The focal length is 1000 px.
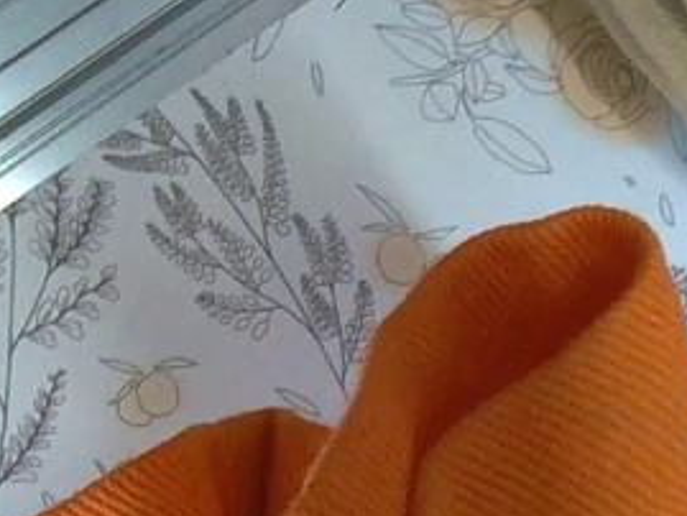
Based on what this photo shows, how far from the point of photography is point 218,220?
216 millimetres

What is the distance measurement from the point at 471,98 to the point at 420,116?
0.041ft

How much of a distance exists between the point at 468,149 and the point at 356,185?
0.089ft

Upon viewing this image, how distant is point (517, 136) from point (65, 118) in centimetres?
9.9

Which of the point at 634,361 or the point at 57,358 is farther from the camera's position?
the point at 57,358

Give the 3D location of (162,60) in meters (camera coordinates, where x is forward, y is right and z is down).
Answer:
(0.220, -0.038, -0.042)

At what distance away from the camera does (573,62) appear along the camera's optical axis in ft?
0.761

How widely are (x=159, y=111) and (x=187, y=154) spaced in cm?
1.1

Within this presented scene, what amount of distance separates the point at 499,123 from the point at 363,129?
1.23 inches

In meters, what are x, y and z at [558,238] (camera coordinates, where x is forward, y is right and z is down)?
(0.110, 0.024, -0.002)

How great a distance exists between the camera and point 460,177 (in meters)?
0.225

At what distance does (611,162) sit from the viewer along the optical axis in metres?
0.231

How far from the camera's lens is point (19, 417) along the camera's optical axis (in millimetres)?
206

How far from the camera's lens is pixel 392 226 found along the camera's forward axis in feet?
0.728

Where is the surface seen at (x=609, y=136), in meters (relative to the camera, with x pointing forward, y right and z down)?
(0.232, 0.062, -0.028)

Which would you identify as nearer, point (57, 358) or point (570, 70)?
point (57, 358)

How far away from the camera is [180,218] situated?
0.215m

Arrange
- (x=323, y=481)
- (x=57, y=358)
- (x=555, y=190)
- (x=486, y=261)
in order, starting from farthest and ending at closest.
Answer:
1. (x=555, y=190)
2. (x=57, y=358)
3. (x=486, y=261)
4. (x=323, y=481)

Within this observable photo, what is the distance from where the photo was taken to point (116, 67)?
22.0cm

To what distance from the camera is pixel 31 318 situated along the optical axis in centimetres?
20.8

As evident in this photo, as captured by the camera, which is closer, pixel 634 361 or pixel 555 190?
pixel 634 361

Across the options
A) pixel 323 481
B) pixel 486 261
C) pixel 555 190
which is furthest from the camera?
pixel 555 190

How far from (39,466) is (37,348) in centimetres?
2.4
